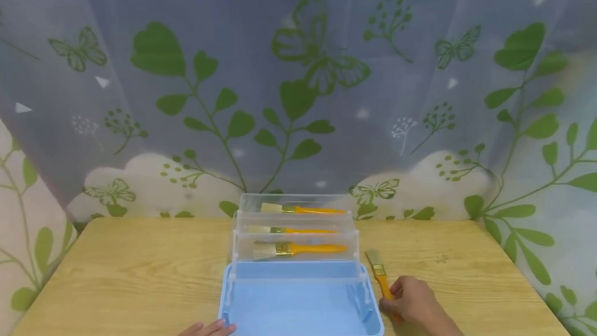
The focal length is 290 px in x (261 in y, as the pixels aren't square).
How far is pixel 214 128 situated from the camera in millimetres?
539

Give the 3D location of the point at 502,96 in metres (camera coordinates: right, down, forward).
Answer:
(0.385, -0.150, 0.577)

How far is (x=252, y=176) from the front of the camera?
0.627 metres

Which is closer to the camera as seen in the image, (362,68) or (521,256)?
(362,68)

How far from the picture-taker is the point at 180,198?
0.671 meters

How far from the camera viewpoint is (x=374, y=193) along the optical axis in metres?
0.697

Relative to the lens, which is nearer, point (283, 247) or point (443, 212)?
point (283, 247)

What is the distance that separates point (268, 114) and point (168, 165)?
244 millimetres

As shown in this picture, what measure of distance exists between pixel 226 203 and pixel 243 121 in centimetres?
25.0

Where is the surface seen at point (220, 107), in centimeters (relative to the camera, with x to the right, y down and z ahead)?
(-13.8, -11.9, 51.8)

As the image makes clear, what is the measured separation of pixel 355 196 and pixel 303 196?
0.411ft

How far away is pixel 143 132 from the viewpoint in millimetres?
544

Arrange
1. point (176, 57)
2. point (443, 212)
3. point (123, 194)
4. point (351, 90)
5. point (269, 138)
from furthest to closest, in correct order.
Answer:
point (443, 212), point (123, 194), point (269, 138), point (351, 90), point (176, 57)

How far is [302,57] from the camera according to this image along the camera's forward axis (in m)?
0.472

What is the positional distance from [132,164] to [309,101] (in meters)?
0.400

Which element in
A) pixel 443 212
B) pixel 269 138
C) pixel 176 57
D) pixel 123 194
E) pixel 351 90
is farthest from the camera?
pixel 443 212

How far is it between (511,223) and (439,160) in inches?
9.21

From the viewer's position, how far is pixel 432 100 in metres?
0.568

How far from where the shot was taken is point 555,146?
21.52 inches

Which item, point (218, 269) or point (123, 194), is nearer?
point (218, 269)

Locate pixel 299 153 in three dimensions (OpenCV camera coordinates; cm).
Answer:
(0.2, -3.4, 60.2)

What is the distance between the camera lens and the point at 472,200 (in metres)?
0.741

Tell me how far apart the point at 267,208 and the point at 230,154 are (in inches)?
5.68
